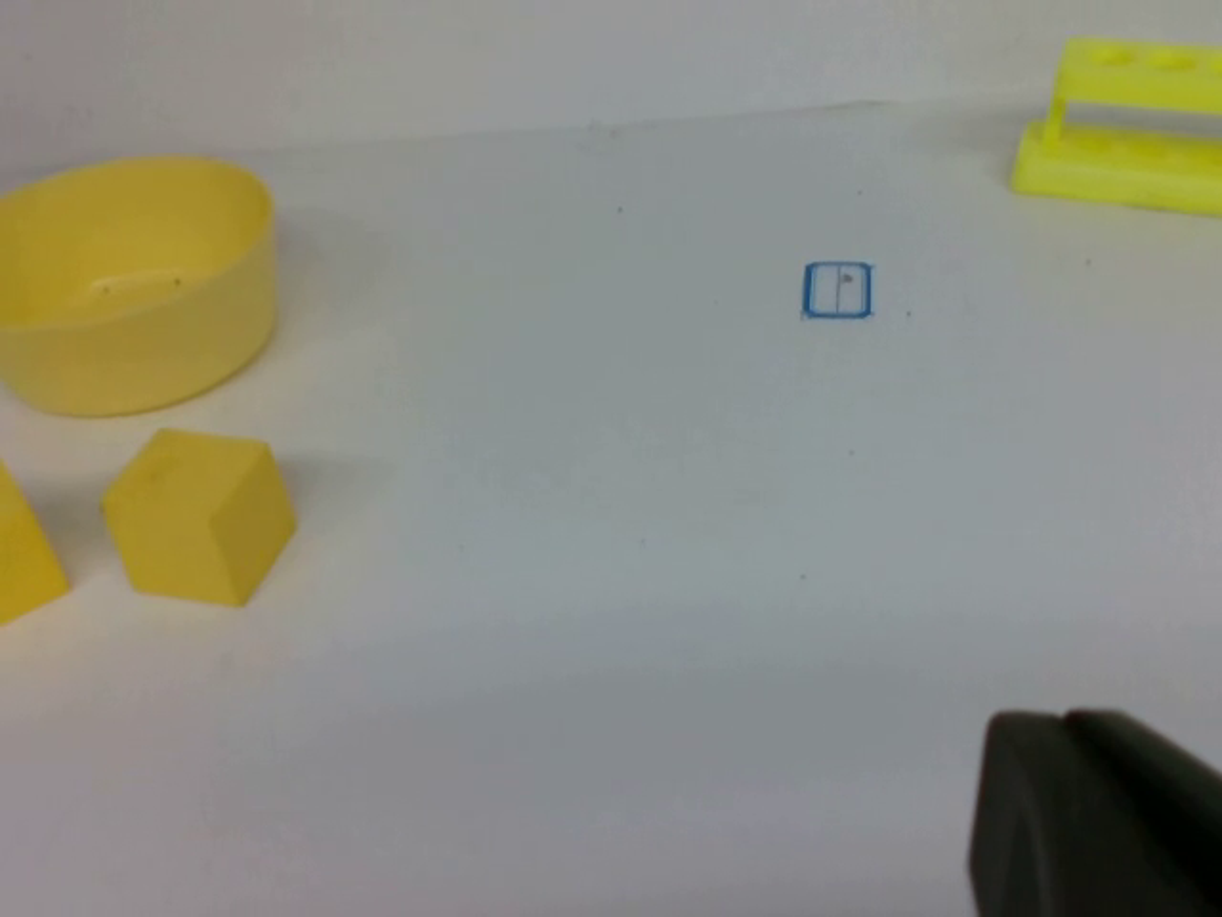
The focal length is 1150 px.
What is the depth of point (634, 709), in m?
0.32
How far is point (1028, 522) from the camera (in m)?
0.37
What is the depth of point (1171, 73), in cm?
48.1
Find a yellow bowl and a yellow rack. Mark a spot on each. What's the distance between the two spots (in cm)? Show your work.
Yellow bowl: pixel (138, 262), depth ≈ 49.9 cm
Yellow rack: pixel (1066, 161), depth ≈ 51.0 cm
Difference in the image plane ≈ 40.3 cm
Depth difference = 51.0 - 49.9 = 1.1 cm
Total distance = sqrt(difference in the image plane^2 + depth difference^2) = sqrt(40.3^2 + 1.1^2) = 40.3 cm
